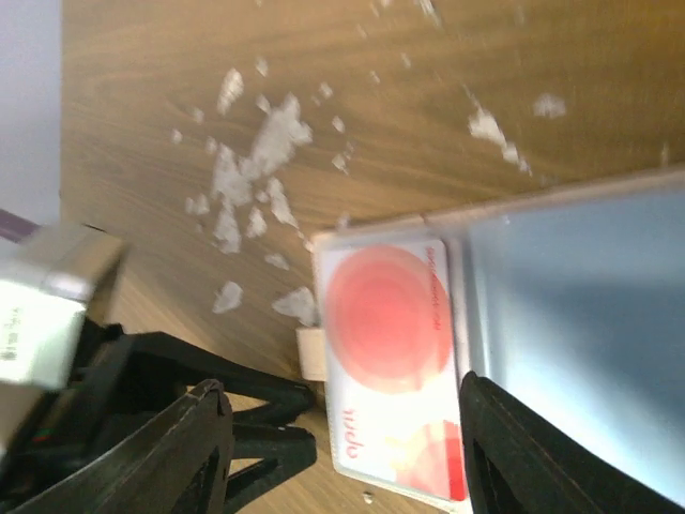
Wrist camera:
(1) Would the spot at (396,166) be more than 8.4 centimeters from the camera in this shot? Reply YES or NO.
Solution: YES
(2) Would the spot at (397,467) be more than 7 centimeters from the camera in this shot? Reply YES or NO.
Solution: YES
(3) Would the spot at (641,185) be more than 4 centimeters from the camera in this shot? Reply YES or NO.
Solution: YES
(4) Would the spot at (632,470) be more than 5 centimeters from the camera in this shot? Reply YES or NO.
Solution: YES
